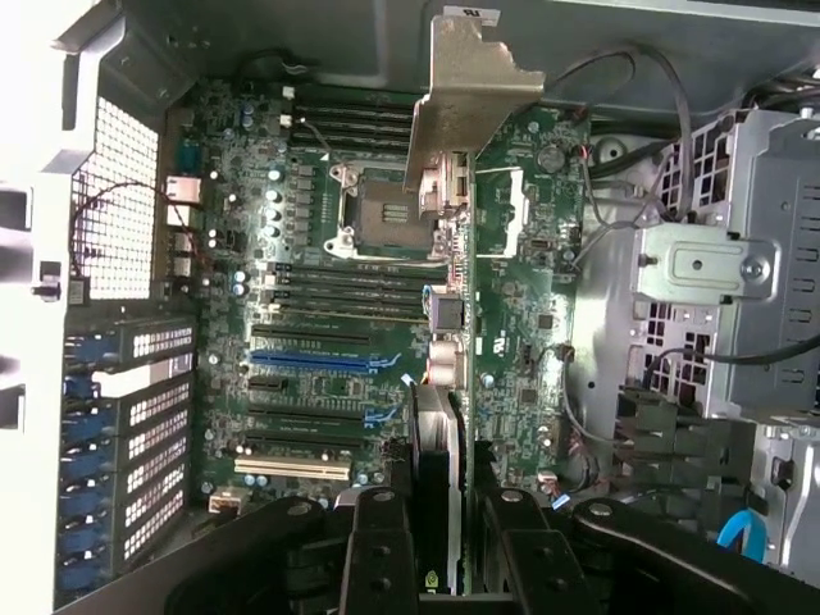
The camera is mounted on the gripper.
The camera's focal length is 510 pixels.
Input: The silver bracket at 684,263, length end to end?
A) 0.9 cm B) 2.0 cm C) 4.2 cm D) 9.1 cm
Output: D
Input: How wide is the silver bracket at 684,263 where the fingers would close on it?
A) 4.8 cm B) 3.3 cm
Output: A
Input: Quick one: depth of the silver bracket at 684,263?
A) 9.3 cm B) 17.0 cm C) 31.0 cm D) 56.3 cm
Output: C
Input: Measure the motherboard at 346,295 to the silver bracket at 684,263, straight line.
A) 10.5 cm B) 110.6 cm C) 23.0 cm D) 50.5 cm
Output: C
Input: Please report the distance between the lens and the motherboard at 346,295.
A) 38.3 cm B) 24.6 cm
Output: A
